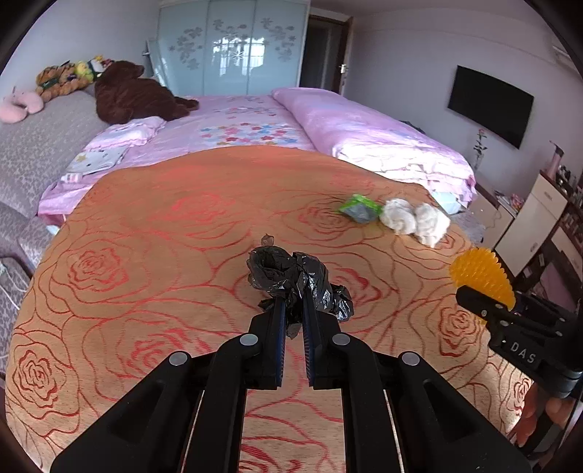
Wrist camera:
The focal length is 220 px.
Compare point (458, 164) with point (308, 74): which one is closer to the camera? Point (458, 164).
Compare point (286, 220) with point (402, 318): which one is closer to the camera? Point (402, 318).
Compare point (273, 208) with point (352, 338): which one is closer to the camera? Point (352, 338).
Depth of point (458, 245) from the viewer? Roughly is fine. About 26 cm.
